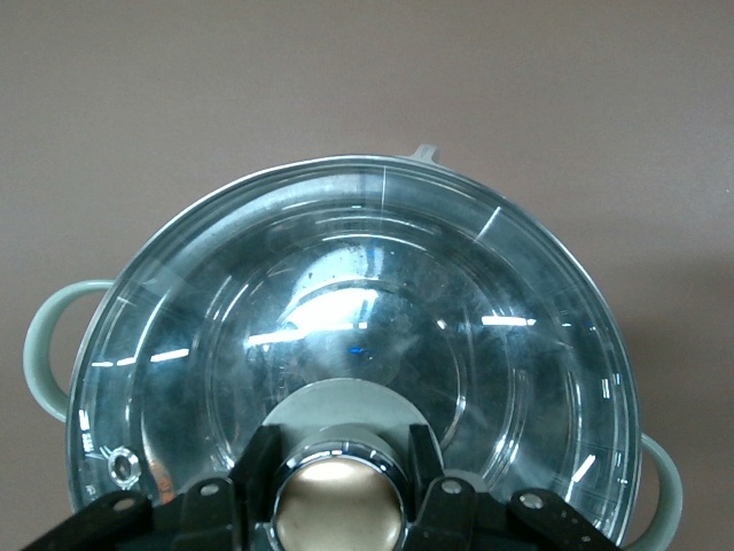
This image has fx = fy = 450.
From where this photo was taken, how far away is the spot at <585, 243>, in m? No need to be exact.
0.32 m
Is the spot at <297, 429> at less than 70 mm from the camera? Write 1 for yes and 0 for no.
0
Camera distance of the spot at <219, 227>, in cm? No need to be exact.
19 cm
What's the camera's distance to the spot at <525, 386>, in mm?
207 mm
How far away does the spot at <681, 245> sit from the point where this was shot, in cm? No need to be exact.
32 cm
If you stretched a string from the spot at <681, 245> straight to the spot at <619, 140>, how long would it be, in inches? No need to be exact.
3 in
